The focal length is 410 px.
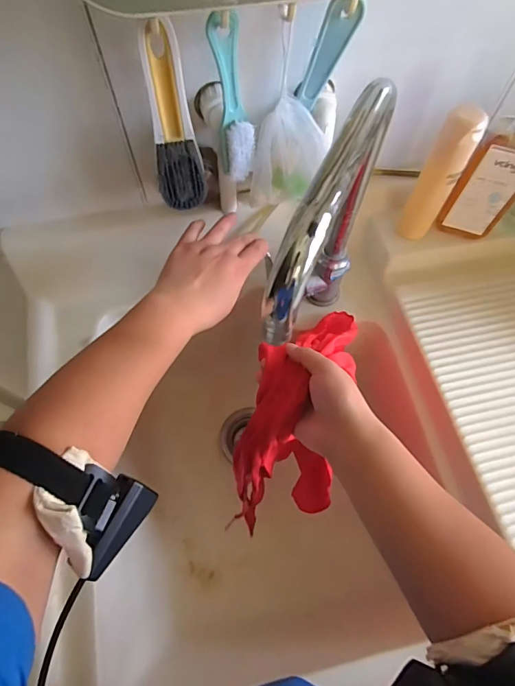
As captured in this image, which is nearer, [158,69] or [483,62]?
[158,69]

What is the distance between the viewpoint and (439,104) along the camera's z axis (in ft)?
1.631

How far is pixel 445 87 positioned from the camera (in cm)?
48.1

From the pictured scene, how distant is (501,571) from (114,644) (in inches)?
16.37

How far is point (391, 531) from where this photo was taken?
12.03 inches

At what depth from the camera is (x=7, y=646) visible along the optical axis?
19.7 cm

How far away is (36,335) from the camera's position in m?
0.557

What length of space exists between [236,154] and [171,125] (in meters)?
0.068

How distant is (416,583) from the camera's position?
0.291 metres

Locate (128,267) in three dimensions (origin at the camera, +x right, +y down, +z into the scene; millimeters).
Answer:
(-183, -107, 583)

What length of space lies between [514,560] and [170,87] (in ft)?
1.491

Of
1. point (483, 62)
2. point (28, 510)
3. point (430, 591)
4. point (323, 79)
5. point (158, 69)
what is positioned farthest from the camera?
point (483, 62)

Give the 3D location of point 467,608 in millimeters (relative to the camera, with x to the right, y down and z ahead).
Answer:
(135, 170, 265)

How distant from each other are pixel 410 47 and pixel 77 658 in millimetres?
714

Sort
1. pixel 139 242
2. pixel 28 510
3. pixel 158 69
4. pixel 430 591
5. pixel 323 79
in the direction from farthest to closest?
pixel 139 242 → pixel 323 79 → pixel 158 69 → pixel 430 591 → pixel 28 510

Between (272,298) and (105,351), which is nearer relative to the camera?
(272,298)

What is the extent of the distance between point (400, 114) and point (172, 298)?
37.1 cm

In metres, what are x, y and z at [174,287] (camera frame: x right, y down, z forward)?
(-0.075, -0.051, 0.372)

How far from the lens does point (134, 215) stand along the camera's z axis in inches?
21.49

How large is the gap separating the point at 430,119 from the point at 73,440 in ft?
1.759

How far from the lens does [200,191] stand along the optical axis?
0.457 meters

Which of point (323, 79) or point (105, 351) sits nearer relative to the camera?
point (105, 351)

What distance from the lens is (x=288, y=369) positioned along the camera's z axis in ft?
1.311
